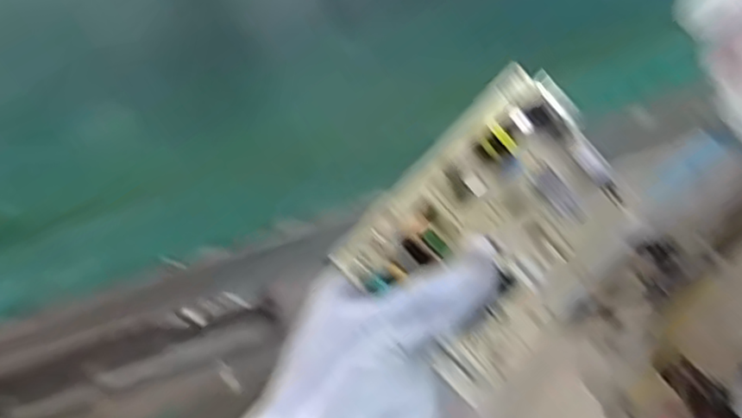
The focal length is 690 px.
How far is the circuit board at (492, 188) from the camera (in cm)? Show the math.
Endpoints: (560, 87), (361, 288)
Physical span ≈ 13.6 cm
Span in pixels = √((560 - 361)² + (288 - 87)²) = 283 px
Distance from the camera = focal length × physical span / span in pixels = 690 × 13.6 / 283 = 33.2 cm
